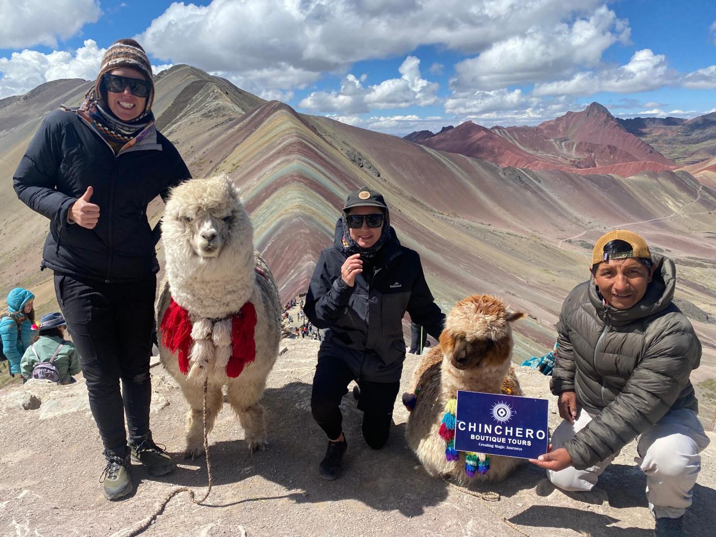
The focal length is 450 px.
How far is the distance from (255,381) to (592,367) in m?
2.00

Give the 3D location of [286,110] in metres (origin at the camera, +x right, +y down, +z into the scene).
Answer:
(-3.92, -8.74, 24.91)

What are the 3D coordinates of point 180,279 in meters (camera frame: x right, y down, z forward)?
(-0.97, 0.06, 2.48)

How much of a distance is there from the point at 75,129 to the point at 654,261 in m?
2.94

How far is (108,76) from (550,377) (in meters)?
4.41

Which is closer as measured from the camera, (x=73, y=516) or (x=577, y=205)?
(x=73, y=516)

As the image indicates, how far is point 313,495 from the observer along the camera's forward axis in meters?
2.61

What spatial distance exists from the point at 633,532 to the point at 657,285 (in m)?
1.25

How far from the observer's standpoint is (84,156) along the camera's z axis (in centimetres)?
232

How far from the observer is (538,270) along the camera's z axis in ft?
65.1

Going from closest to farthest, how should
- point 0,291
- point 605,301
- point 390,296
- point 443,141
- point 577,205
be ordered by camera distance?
1. point 605,301
2. point 390,296
3. point 0,291
4. point 577,205
5. point 443,141

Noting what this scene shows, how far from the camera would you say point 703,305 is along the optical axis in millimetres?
20344

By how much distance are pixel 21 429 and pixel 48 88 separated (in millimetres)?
83060

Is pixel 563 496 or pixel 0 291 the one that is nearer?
pixel 563 496

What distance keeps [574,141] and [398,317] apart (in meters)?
78.1

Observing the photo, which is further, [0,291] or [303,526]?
[0,291]

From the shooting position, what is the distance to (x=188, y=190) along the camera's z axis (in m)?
2.35

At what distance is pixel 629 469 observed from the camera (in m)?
2.79

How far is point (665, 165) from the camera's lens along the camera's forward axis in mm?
57875

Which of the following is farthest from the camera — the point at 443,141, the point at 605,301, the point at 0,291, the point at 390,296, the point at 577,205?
the point at 443,141

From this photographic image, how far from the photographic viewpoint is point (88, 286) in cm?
240

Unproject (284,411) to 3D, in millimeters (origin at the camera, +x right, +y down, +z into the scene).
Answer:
(-589, 1143, 3619)

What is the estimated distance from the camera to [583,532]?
7.45 feet
